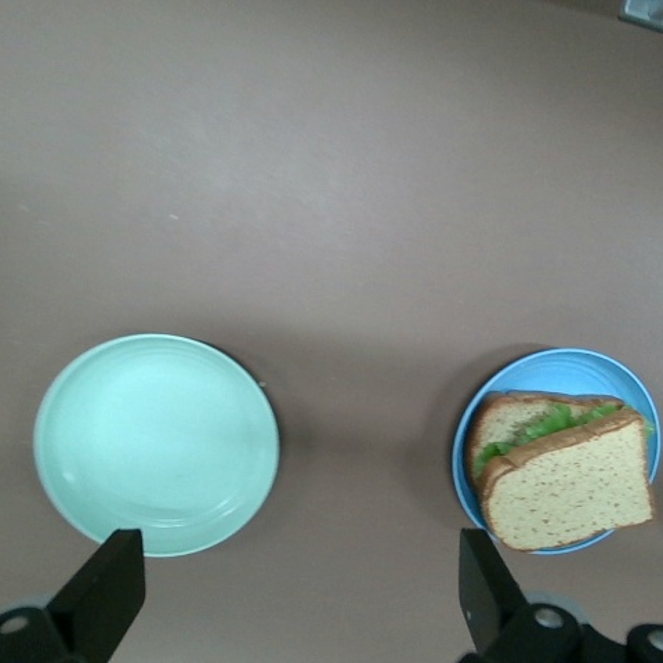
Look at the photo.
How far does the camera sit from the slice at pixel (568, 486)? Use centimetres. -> 44.8
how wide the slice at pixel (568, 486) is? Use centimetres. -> 14.1
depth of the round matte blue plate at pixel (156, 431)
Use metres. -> 0.470
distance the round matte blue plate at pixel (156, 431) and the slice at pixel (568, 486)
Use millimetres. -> 357
